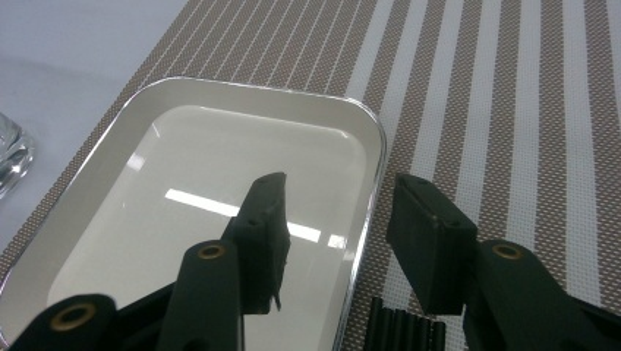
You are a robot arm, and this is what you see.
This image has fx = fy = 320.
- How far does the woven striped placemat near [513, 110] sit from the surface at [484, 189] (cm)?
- Approx. 5.2 centimetres
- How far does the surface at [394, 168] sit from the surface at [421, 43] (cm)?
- Approx. 9.2 centimetres
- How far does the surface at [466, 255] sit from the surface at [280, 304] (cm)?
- Approx. 8.6 centimetres
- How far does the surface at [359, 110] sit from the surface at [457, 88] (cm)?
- Approx. 6.4 centimetres
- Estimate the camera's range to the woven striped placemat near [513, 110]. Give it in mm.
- Approx. 167 millimetres
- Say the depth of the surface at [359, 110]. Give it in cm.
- Approx. 16.0 centimetres
